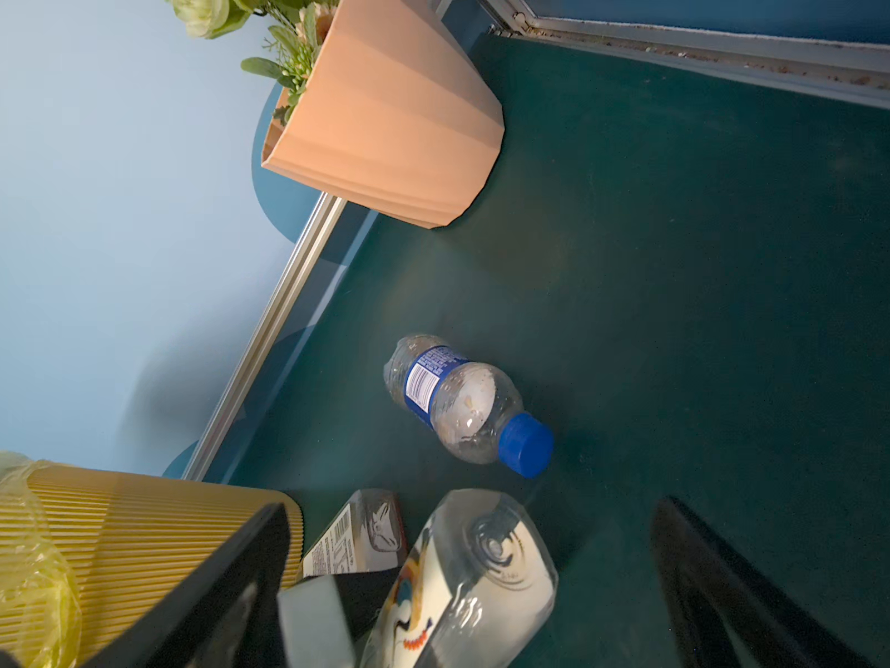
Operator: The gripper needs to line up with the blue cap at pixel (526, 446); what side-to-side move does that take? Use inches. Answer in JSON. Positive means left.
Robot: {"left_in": -1.6}
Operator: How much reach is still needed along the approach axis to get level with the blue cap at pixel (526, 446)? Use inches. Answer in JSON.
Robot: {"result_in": 3.6}
